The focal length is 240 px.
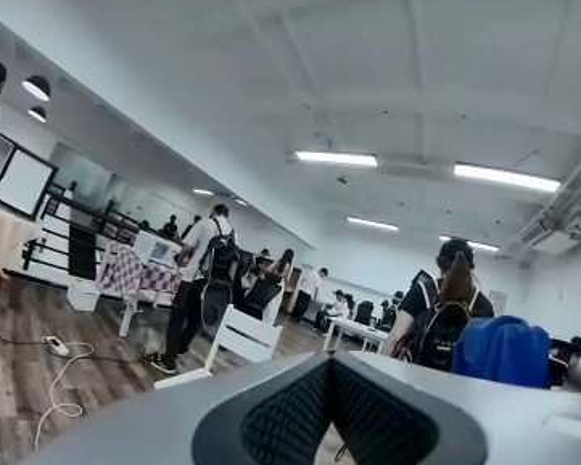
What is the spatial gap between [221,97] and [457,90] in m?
3.37

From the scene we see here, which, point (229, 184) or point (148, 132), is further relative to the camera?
point (229, 184)

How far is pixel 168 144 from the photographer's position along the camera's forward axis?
312.0 centimetres

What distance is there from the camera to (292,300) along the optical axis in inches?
247.53

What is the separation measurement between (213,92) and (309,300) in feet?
16.53

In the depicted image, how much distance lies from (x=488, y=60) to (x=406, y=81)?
39.74 inches

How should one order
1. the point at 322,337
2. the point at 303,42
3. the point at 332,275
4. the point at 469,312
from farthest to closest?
the point at 332,275 → the point at 322,337 → the point at 303,42 → the point at 469,312

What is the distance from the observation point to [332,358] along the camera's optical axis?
3.84 inches

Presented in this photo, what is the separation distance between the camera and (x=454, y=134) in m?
2.87

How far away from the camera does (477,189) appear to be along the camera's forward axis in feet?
11.49

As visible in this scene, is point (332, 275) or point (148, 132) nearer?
point (148, 132)

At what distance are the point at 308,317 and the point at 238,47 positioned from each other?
5.90 meters

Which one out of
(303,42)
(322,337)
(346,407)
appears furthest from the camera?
(322,337)

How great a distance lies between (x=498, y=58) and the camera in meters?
1.66

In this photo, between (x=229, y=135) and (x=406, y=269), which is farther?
(x=406, y=269)

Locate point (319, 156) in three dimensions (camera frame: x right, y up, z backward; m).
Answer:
(0.397, 1.084, -3.366)

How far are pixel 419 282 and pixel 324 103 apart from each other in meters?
3.32

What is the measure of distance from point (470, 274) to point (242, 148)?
409.6 centimetres

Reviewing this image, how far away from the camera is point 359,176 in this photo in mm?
4795

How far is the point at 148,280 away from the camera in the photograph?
2.18 meters

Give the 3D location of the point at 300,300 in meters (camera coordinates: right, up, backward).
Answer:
(0.229, -1.772, -6.240)

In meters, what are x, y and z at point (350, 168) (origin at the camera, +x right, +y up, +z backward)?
(1.171, 1.303, -4.675)

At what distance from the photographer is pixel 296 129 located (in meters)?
4.30
